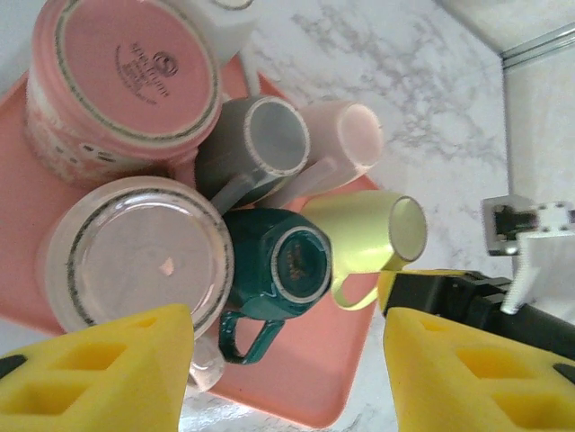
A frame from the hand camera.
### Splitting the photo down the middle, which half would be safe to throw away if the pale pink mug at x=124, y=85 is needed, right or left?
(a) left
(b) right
(b) right

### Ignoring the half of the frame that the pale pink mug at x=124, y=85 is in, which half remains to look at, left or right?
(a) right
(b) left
(a) right

